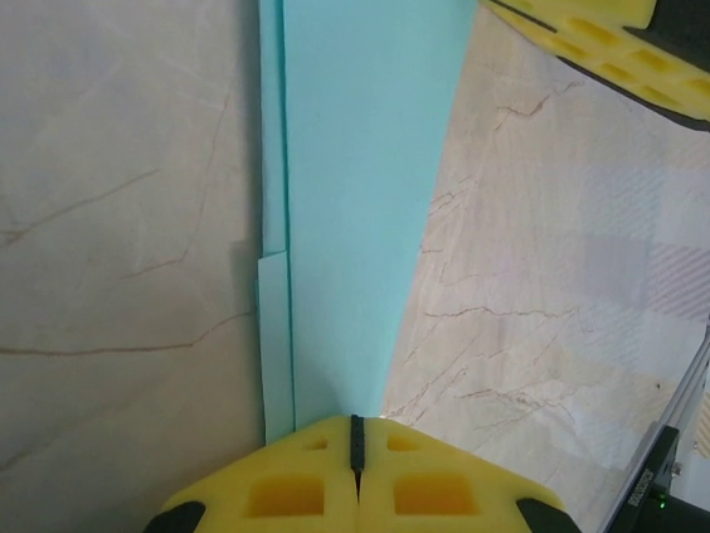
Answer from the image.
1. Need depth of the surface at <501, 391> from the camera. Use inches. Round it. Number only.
6
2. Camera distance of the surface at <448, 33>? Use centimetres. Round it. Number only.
9
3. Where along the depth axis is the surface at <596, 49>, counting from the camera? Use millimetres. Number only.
96
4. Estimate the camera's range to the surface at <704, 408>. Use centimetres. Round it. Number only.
60
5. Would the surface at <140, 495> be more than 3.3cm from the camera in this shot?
yes
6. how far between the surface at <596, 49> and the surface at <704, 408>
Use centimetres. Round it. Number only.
67
